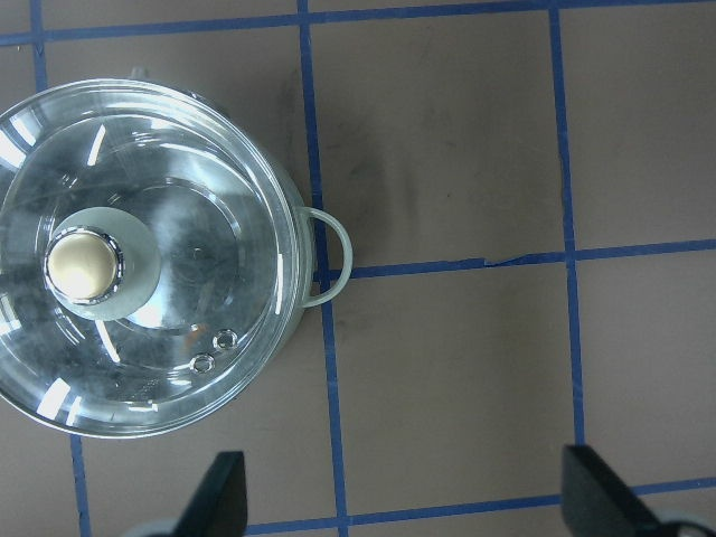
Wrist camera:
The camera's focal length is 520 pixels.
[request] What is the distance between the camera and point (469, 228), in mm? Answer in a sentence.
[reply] The photo places point (469, 228) at a depth of 491 mm.
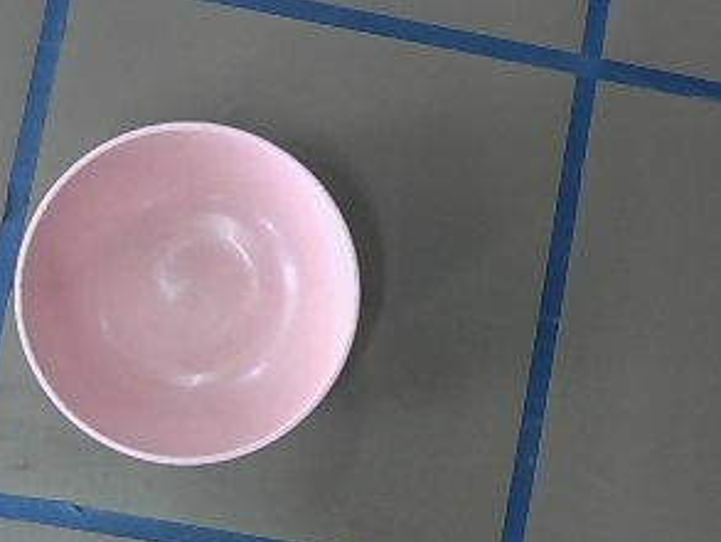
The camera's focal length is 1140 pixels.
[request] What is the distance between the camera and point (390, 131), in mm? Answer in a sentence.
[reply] The photo places point (390, 131) at a depth of 510 mm.
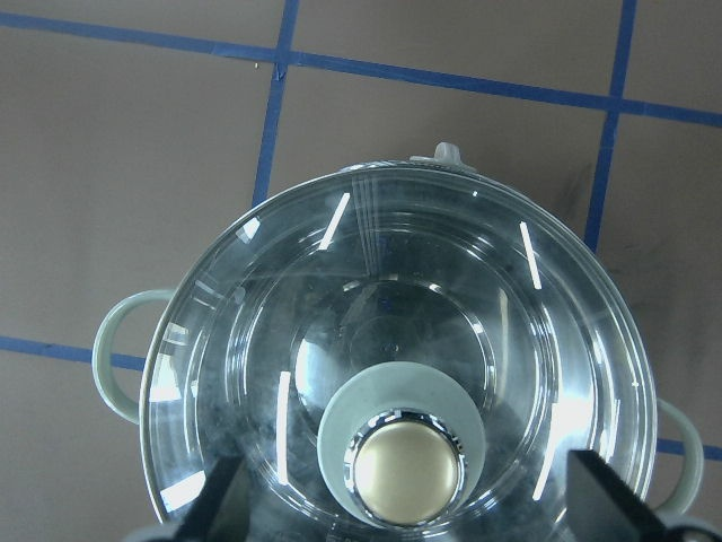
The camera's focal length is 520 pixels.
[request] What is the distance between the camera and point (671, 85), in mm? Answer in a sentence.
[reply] The photo places point (671, 85) at a depth of 379 mm.
